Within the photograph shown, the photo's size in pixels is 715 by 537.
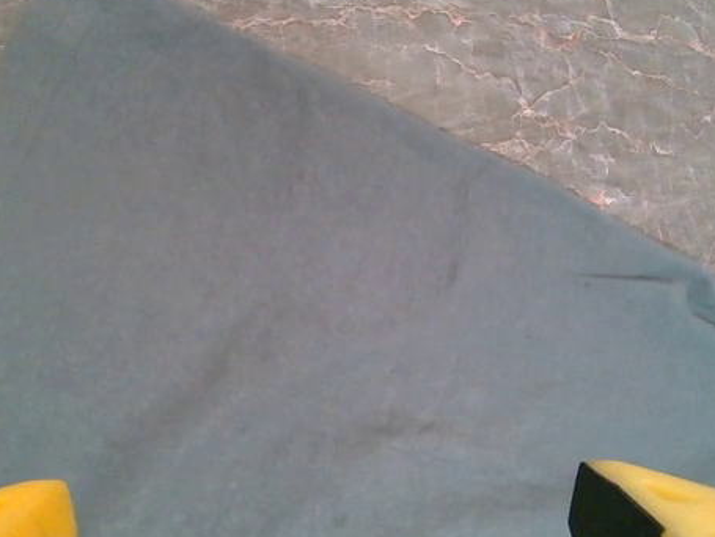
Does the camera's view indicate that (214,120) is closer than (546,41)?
Yes

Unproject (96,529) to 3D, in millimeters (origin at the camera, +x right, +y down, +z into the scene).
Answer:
(-89, 89, 203)

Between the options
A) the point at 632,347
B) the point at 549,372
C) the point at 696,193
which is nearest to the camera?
the point at 549,372

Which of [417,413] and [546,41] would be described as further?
[546,41]

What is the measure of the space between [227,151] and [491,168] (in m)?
0.122

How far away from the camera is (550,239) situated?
0.297 meters

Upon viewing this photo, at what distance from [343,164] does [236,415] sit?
0.110 m

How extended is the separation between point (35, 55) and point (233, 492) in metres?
0.174

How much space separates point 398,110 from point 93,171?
0.130 metres

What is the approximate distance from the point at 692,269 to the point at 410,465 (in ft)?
0.617

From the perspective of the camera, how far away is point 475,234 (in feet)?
0.919

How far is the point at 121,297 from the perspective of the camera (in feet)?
0.707

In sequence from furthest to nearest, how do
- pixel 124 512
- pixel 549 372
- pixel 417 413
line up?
1. pixel 549 372
2. pixel 417 413
3. pixel 124 512

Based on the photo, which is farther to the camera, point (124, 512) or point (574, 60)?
point (574, 60)

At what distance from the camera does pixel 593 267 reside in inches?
12.01

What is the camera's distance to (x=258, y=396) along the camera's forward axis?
23.1 centimetres

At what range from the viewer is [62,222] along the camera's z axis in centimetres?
21.1

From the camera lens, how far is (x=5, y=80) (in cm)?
20.8

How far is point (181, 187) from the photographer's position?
0.229 m

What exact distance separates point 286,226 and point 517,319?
0.114m

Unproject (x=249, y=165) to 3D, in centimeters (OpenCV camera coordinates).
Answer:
(-4.3, -4.1, 24.1)

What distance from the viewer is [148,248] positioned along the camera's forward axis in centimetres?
22.1

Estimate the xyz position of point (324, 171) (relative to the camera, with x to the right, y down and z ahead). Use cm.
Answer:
(-1.4, -4.0, 25.4)
